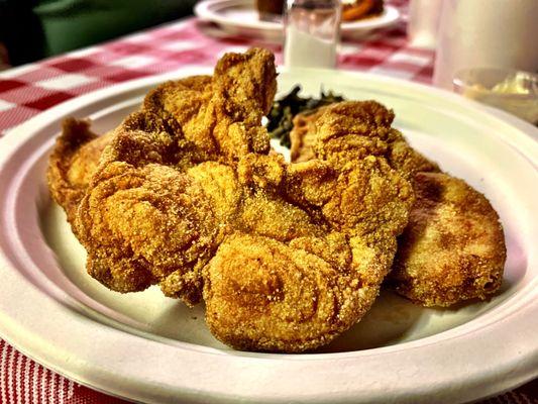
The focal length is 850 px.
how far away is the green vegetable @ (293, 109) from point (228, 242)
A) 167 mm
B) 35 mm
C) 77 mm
A
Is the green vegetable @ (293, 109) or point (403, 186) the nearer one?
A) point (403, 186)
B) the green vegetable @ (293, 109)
A
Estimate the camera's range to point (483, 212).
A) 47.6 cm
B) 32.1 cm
B
